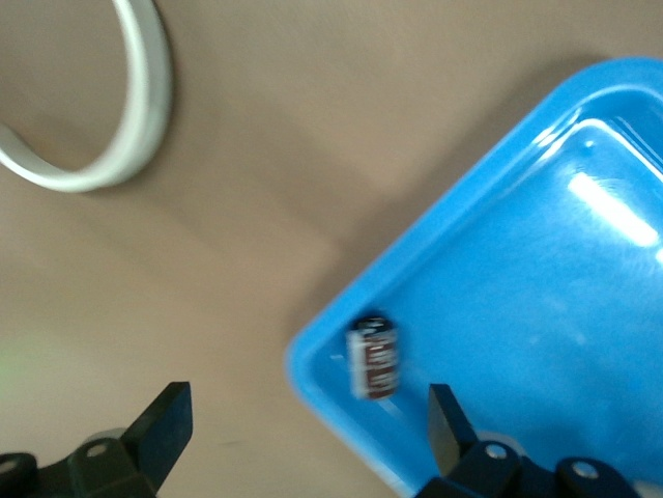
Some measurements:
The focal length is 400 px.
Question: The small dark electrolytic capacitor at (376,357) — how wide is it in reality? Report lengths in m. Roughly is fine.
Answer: roughly 0.03 meters

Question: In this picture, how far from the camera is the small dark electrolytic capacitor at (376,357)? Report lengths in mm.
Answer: Somewhere near 253 millimeters.

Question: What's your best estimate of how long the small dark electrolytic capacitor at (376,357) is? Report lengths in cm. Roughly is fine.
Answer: I'd say 5 centimeters.

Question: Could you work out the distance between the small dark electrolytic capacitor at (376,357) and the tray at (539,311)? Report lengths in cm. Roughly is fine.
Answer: Best guess: 10 centimeters.

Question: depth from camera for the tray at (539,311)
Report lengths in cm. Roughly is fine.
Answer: Roughly 24 centimeters.

